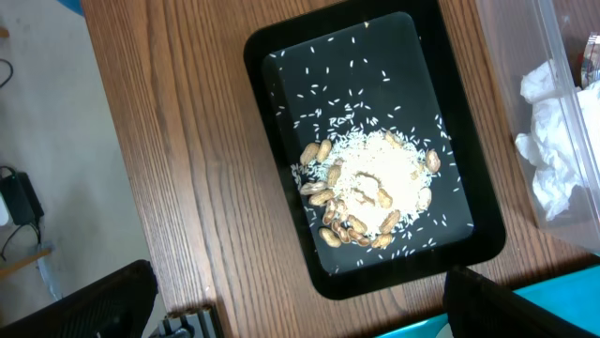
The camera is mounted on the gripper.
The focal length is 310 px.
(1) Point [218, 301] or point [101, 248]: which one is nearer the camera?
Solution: point [218, 301]
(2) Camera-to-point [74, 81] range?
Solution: 46.6 inches
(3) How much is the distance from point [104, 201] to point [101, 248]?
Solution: 7.4 inches
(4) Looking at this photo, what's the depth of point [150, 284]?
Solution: 3.7 inches
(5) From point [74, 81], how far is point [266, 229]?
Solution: 50.0 inches
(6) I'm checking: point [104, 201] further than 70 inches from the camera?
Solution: no
